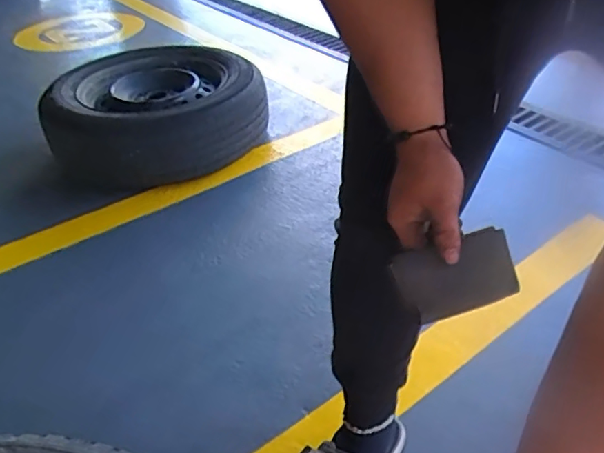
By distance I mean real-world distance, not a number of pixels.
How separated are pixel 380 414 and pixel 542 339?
0.366 meters

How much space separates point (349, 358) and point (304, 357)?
28.7cm

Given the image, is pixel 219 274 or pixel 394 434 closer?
pixel 394 434

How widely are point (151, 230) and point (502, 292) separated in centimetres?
100.9

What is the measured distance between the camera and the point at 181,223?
1388mm

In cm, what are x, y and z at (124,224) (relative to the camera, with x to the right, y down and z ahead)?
(-42.7, -0.4, 135.3)

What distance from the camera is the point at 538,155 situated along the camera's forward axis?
1592 mm

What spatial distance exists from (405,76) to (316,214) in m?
0.922

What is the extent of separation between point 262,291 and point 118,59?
99.4 centimetres

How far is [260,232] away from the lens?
1360 millimetres

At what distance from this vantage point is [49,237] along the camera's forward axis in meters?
1.317

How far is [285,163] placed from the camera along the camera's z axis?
162.3 centimetres

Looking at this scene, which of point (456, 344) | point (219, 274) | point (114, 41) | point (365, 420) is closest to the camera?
point (365, 420)

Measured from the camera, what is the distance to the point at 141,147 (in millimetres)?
1475

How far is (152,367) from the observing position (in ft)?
3.561

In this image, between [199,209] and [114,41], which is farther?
[114,41]

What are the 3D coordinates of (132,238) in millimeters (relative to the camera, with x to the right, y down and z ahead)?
(-401, 30, 1326)

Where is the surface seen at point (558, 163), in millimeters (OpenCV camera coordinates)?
(774, -192, 1580)

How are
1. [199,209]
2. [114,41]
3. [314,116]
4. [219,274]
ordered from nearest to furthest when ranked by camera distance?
[219,274], [199,209], [314,116], [114,41]

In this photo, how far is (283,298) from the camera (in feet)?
3.813

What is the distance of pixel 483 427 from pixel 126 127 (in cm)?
115.8

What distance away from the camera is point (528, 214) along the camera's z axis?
5.209 ft

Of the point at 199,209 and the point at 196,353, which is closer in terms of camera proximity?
the point at 196,353
